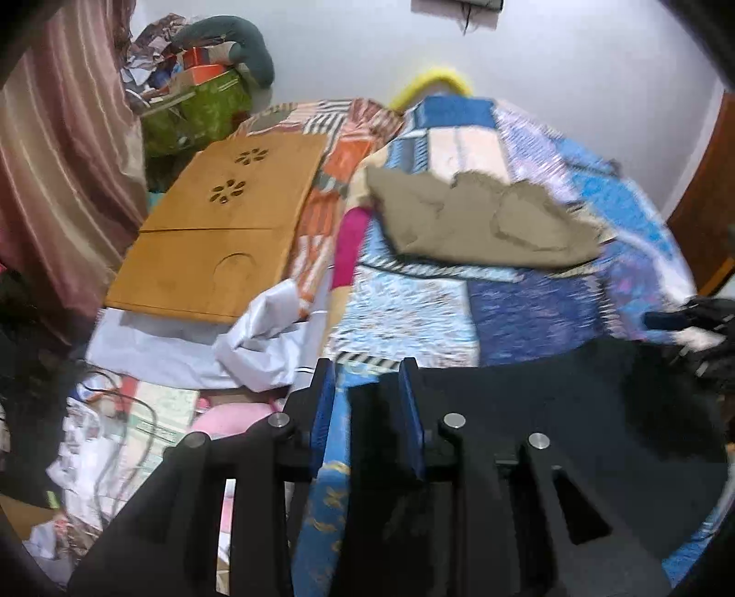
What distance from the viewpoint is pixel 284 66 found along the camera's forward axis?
3.427ft

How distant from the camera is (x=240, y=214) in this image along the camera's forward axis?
1.376 ft

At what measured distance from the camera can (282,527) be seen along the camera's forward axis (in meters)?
0.04

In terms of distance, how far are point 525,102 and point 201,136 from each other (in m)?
1.63

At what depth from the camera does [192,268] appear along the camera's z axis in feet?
1.17

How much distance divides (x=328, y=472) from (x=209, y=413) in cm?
24.3

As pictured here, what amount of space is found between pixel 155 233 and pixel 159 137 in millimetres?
1008

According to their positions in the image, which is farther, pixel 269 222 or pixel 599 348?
pixel 269 222

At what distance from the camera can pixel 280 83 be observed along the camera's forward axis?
1123 millimetres

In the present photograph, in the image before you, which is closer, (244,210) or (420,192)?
(420,192)

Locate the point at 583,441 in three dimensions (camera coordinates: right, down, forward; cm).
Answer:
(14.5, 9.8, 13.0)

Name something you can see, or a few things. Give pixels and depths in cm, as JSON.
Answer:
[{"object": "wooden lap table", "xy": [221, 229], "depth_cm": 40.0}, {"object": "patchwork quilt", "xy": [413, 303], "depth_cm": 28.8}]

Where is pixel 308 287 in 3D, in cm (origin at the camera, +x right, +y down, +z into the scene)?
(-8.4, -1.3, 39.3)

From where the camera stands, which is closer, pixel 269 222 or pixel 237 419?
pixel 237 419

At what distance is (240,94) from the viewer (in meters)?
1.03

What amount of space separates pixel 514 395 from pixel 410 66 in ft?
4.86

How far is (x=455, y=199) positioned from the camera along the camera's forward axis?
35.1 centimetres

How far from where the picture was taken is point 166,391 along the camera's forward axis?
33.2 cm
